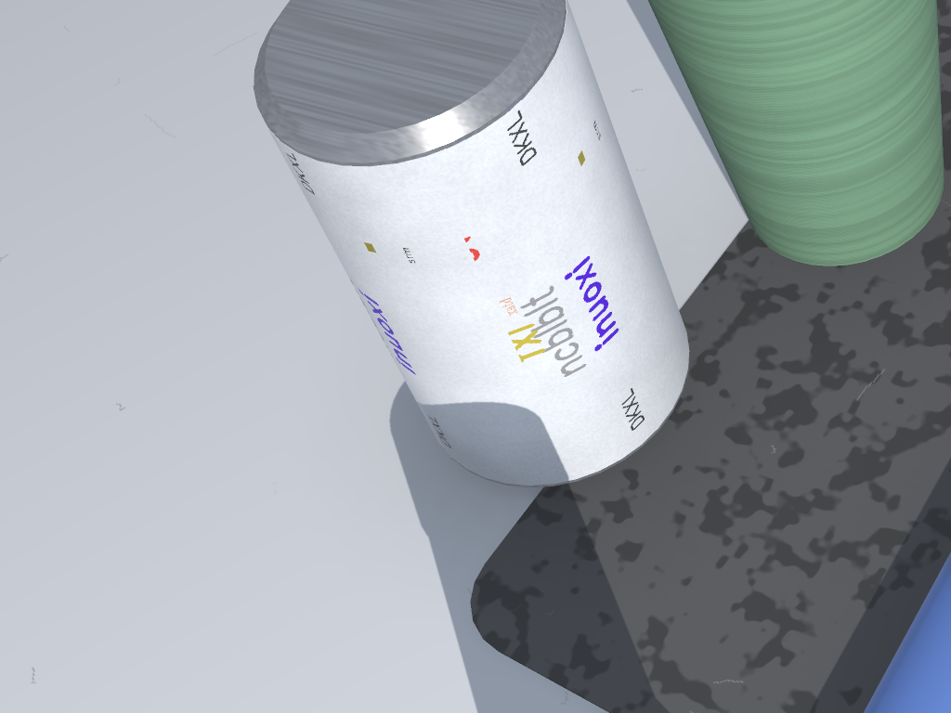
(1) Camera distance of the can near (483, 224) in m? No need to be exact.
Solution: 0.41 m
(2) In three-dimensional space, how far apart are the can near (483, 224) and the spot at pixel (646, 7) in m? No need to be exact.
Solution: 0.19 m
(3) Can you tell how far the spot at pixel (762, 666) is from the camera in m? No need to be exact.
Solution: 0.44 m
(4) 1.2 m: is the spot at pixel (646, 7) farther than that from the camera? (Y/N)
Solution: N
